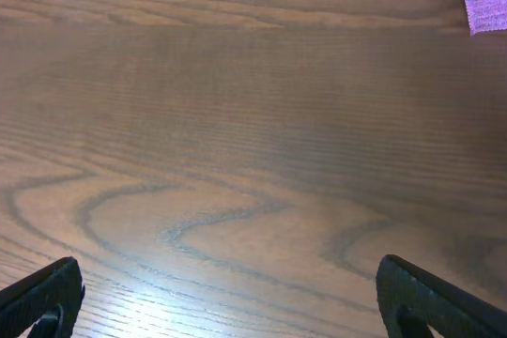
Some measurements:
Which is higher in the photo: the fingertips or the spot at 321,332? The fingertips.
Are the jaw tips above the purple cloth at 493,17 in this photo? No.
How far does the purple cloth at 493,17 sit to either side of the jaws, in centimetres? Right: 22.7 cm.
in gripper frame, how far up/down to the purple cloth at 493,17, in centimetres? Up: 8.1 cm.
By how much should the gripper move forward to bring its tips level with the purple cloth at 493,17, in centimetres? 21.7 cm.
